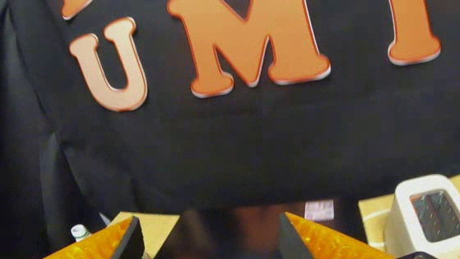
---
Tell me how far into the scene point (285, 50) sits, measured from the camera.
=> approximately 23.2 in
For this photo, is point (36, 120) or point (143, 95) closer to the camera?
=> point (143, 95)
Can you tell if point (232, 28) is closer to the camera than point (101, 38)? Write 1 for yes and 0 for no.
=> 1
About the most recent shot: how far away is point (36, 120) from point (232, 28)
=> approximately 34.2 in
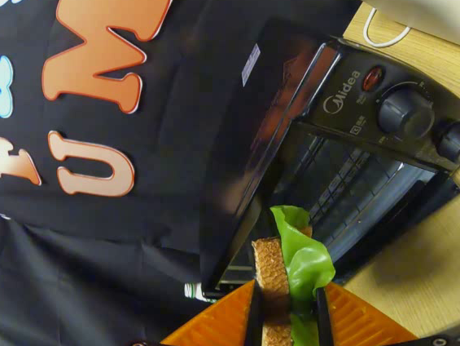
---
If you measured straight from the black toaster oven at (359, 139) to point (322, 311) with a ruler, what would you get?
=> approximately 4.4 in
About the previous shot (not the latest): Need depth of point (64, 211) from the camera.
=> approximately 34.3 in
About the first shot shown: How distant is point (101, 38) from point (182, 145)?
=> approximately 17.8 in
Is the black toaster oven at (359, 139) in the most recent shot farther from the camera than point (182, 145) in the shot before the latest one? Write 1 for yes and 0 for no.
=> 0
